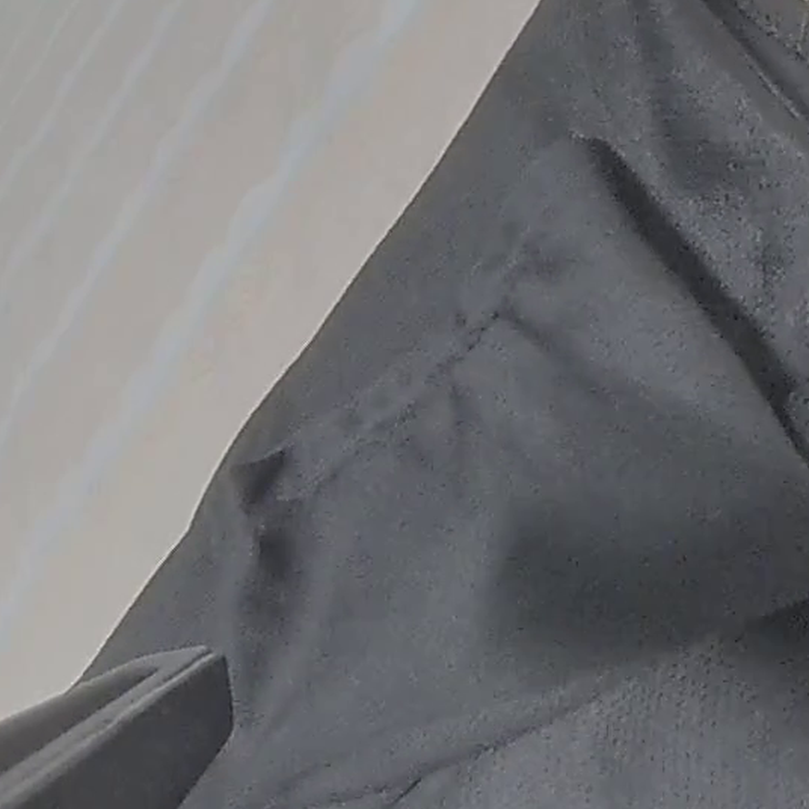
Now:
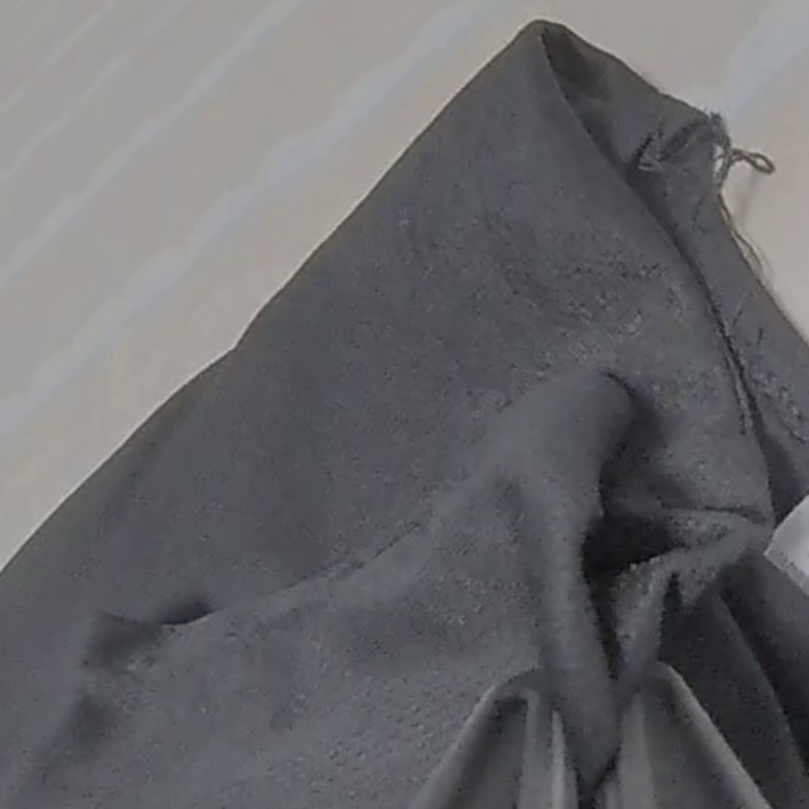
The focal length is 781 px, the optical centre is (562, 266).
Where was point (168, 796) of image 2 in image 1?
[421, 615]
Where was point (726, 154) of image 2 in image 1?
out of view
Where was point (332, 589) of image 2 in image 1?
[530, 363]
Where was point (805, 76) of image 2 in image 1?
out of view
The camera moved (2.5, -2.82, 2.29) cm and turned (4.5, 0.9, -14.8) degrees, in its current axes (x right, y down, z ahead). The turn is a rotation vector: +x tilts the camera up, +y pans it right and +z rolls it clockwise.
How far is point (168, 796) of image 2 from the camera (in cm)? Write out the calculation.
Same point in image 1: (421, 615)
Lens distortion: too large to triangulate
Depth by eye ≈ 12.2 cm
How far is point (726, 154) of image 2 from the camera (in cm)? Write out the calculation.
Same point in image 1: out of view, so can't triangulate
Depth by eye ≈ 14.2 cm
